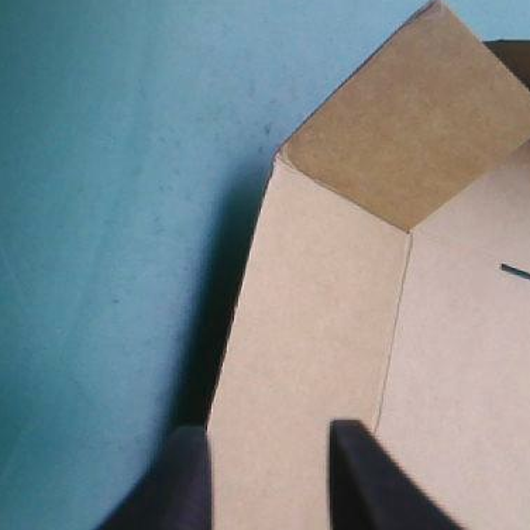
Where does the box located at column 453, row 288 sit, left or right, with respect to the gripper?
right
How far ahead of the fingertips, along the approach axis, is the box?
19.7 cm
